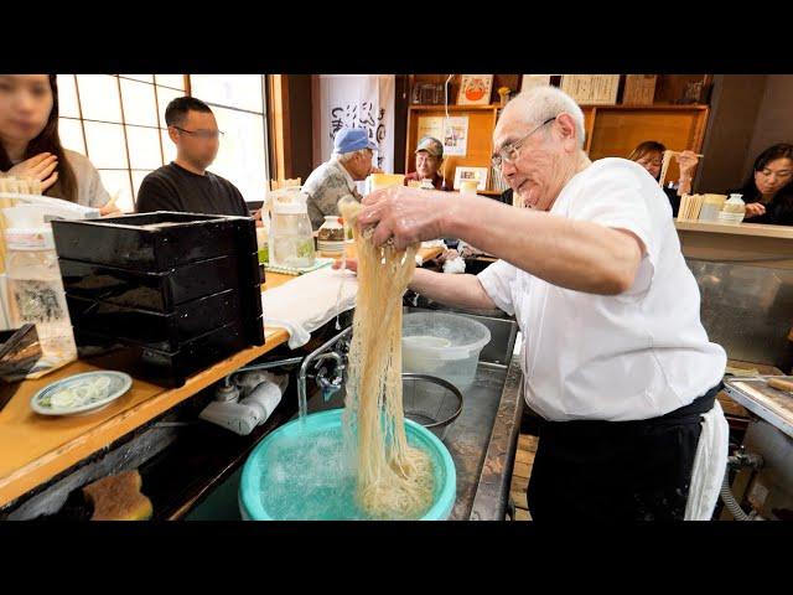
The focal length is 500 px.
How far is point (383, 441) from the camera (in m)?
0.907
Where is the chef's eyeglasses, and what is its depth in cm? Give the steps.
Pixel: (514, 148)
Edges: (493, 165), (555, 117)
Size in pixels = sqrt((555 - 493)**2 + (165 - 117)**2) = 78 px
True size ~ 16.1 cm
Distance from the camera = focal length * true size / size in pixels = 500 * 16.1 / 78 = 103.2 cm
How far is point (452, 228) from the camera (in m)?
0.725
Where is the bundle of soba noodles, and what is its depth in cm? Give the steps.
Pixel: (382, 384)
Edges: (357, 203), (392, 516)
Size in pixels = sqrt((392 - 357)**2 + (516 - 203)**2) = 315 px
True size ~ 56.7 cm
Distance from the camera = focal length * true size / size in pixels = 500 * 56.7 / 315 = 90.0 cm
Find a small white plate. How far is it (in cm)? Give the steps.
Pixel: (82, 403)
Edges: (30, 405), (131, 381)
Size in pixels = sqrt((131 - 30)**2 + (405 - 381)**2) = 104 px
True size ~ 14.1 cm
Distance from the camera = focal length * true size / size in pixels = 500 * 14.1 / 104 = 67.8 cm
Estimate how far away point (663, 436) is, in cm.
100.1
